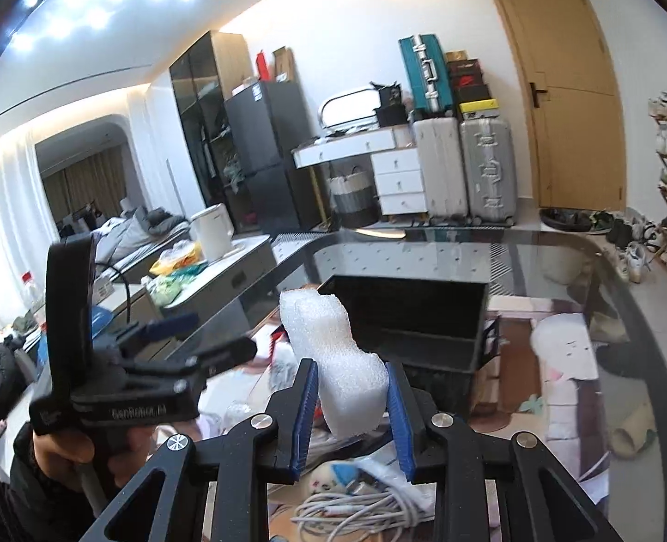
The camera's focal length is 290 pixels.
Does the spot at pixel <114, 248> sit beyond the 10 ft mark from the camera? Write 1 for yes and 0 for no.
0
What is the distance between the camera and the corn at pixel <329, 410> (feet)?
I don't see any corn in this image.
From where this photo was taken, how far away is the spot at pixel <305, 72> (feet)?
7.1 ft
